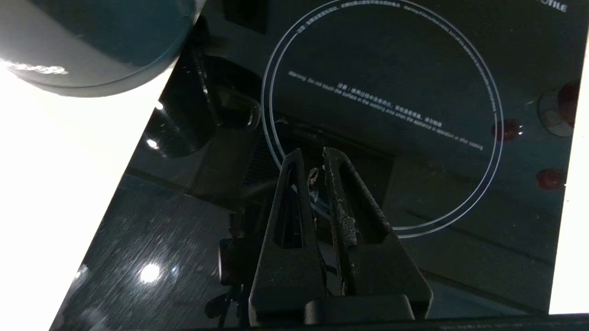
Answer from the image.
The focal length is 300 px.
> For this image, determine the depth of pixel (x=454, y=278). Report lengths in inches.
About 7.8 inches from the camera.
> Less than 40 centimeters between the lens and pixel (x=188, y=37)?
yes
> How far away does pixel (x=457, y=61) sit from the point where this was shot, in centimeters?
Its depth is about 21.0 centimeters.
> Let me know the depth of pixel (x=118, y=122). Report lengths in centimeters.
Pixel (x=118, y=122) sits about 18.0 centimeters away.
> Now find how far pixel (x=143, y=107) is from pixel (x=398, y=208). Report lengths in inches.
Around 6.8 inches.
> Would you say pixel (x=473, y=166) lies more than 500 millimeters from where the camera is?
no
